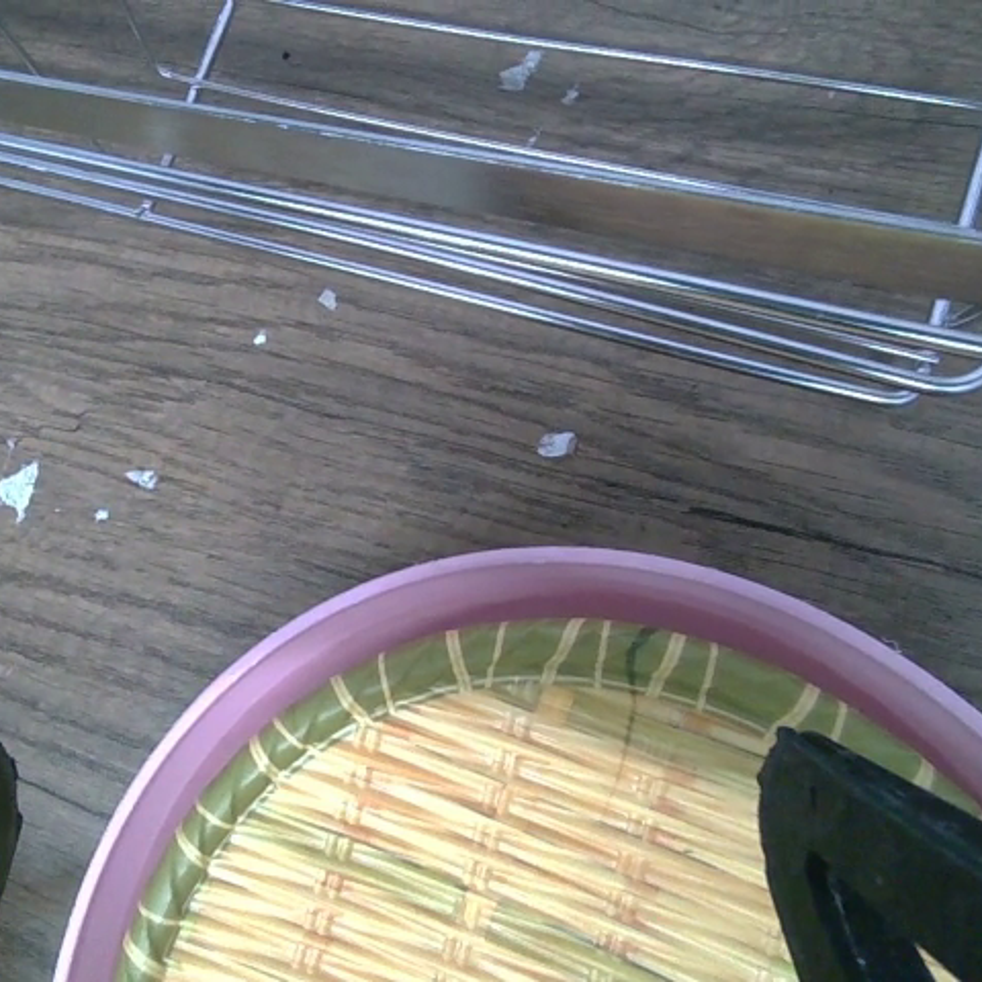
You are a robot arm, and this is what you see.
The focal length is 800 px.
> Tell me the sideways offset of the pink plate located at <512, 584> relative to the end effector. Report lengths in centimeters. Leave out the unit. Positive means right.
2.5
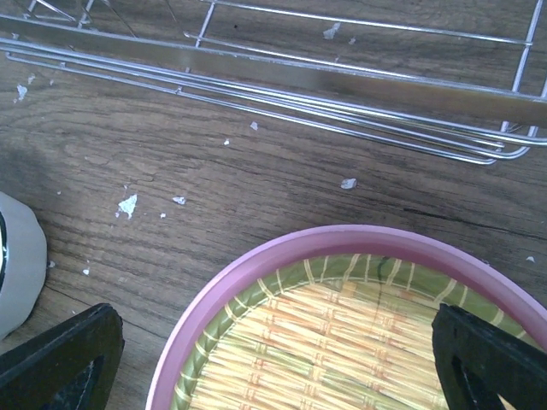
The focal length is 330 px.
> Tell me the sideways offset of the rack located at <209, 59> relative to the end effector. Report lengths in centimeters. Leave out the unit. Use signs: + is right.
-2.5
